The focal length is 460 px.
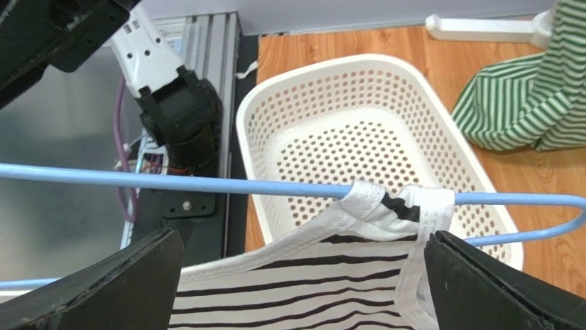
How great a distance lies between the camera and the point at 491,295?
9.5 cm

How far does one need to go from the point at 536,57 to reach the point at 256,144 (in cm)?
42.0

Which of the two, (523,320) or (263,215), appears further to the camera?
(263,215)

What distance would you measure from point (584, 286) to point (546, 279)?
40 mm

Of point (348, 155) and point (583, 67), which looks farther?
point (348, 155)

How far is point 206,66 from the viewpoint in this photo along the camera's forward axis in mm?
760

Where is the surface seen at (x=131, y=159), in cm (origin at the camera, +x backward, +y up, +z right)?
(-64.8, 0.7, -22.7)

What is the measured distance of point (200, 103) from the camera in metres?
0.528

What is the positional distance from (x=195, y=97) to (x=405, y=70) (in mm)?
265

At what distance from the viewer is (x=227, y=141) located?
65.8cm

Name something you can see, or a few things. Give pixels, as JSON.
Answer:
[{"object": "blue hanger", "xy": [174, 182]}]

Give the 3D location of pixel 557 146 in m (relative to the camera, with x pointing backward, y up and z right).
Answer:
(-0.572, 0.024, 0.336)

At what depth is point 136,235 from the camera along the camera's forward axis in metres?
0.577

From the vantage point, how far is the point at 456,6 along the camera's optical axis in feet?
2.674

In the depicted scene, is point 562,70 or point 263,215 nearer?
point 263,215

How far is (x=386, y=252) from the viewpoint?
0.165m

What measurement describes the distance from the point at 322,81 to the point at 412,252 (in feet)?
1.558

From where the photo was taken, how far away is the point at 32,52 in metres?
0.138
